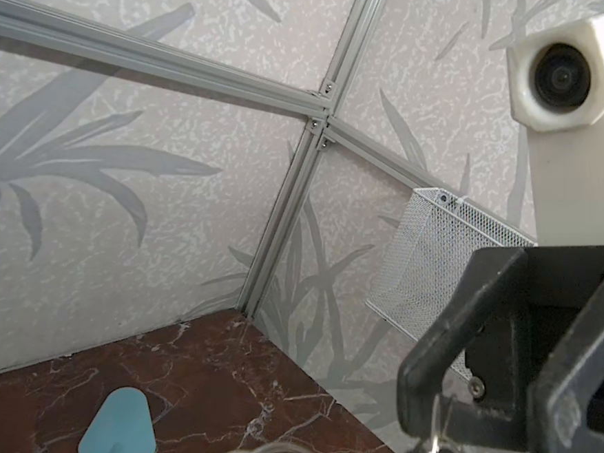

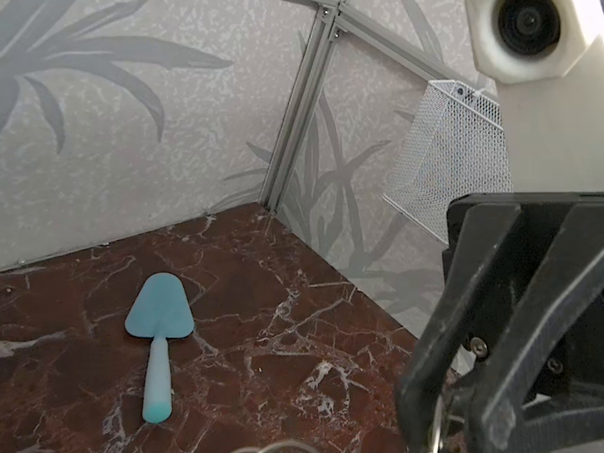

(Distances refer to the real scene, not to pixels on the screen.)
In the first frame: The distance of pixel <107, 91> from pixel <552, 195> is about 545 millimetres.
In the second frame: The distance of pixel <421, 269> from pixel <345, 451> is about 328 millimetres.
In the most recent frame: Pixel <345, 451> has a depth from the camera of 564 millimetres.
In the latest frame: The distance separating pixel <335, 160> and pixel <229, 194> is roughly 195 millimetres.
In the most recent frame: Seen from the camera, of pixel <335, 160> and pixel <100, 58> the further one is pixel <335, 160>.
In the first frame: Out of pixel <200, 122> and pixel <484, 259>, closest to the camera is pixel <484, 259>.
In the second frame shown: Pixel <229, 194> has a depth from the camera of 898 millimetres.
